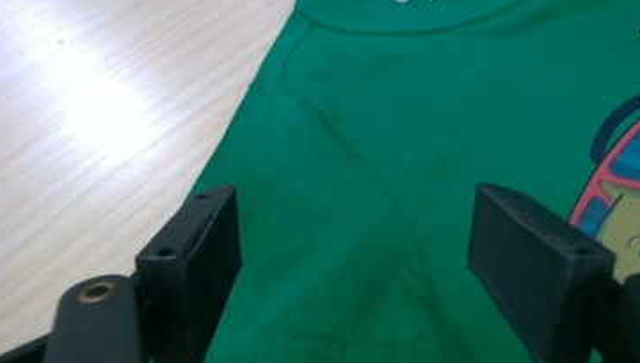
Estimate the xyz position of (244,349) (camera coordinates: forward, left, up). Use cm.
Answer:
(13.7, 2.7, -6.0)

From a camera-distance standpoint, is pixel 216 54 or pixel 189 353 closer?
pixel 189 353

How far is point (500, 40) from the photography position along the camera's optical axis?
19.5 cm

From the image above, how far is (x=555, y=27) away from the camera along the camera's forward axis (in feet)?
0.636

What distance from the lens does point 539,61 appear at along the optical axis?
0.184 meters

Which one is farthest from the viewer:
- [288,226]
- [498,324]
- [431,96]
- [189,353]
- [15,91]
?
[15,91]

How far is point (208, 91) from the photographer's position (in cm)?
20.5

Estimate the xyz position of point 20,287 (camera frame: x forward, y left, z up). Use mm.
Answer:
(162, 126, -44)

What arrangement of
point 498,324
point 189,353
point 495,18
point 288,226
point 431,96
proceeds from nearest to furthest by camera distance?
point 189,353, point 498,324, point 288,226, point 431,96, point 495,18

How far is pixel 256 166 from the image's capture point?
17.6 centimetres

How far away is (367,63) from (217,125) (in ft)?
0.270

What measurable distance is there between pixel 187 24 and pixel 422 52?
145 millimetres

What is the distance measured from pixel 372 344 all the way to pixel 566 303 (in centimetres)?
7.8

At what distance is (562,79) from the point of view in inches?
6.95

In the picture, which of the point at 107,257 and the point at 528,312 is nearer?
the point at 528,312

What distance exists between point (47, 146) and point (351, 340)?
184mm

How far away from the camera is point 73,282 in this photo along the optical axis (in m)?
0.160

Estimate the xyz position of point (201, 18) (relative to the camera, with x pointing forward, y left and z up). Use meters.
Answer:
(0.240, 0.074, 0.101)

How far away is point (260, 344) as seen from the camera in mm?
137

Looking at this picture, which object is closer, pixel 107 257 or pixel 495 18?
pixel 107 257

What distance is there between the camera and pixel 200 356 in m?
0.073

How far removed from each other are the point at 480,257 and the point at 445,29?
0.493ft

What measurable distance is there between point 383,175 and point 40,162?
0.567 feet
